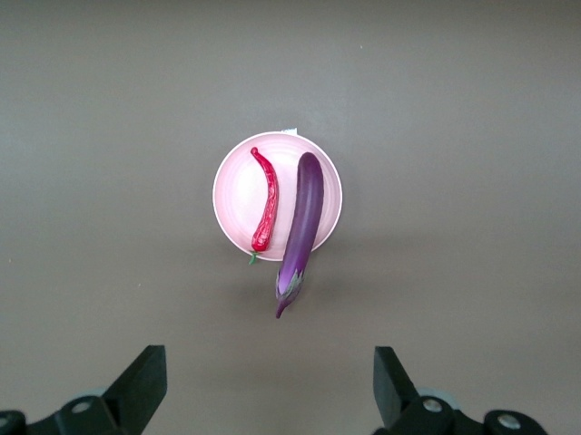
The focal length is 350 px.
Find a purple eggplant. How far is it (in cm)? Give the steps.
Position in the image: (310, 174)
Endpoints: (288, 304), (315, 157)
Apparent size = sqrt((315 - 288)**2 + (304 - 157)**2) = 149 px
Actual size ~ 22.4 cm
Depth = focal length * actual size / apparent size = 350 * 22.4 / 149 = 52.6 cm
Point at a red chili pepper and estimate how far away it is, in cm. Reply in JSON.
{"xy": [260, 239], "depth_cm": 54.3}
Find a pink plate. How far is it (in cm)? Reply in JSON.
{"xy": [239, 197], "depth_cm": 55.0}
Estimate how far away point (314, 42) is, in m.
0.522
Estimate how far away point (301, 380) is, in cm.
60.7
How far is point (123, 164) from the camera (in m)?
0.559
